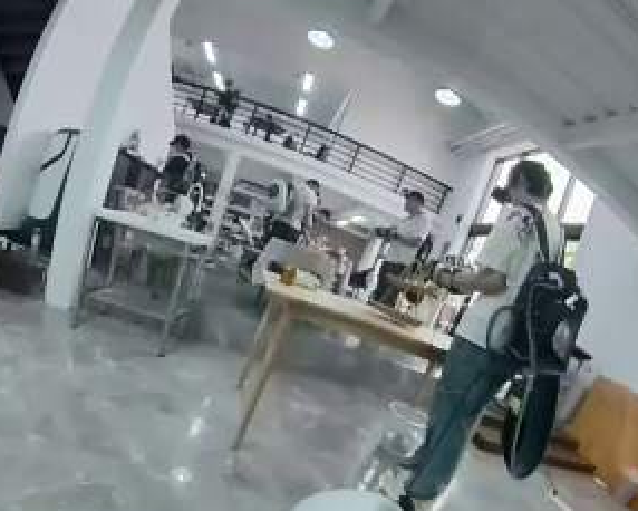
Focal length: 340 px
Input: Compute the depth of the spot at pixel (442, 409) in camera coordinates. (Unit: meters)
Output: 1.26m
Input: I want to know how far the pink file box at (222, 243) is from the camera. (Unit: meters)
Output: I don't see the pink file box anywhere in the frame.
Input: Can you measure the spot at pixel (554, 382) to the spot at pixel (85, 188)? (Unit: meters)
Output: 2.88m
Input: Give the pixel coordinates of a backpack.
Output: (549, 313)
